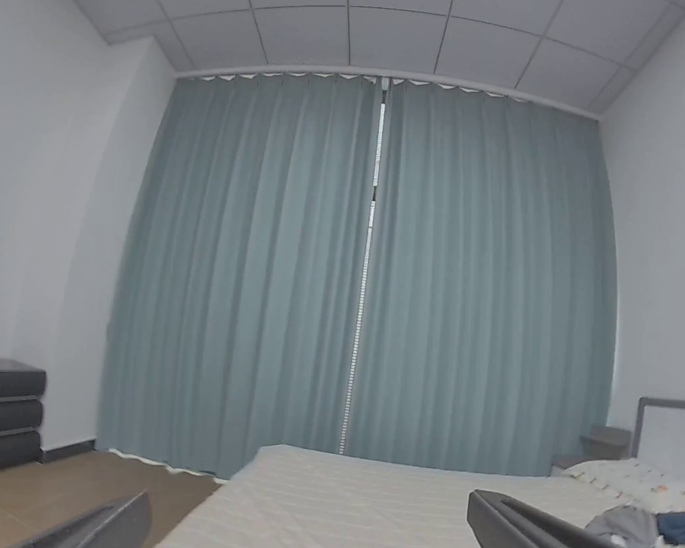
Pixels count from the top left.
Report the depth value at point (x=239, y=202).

Around 218.3 cm.

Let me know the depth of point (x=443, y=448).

Around 176.1 cm.

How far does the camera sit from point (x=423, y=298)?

Around 198.8 cm.

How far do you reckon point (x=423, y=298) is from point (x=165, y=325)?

Around 158.5 cm.

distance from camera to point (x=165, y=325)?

Around 197.6 cm.

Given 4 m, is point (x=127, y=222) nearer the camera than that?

Yes.

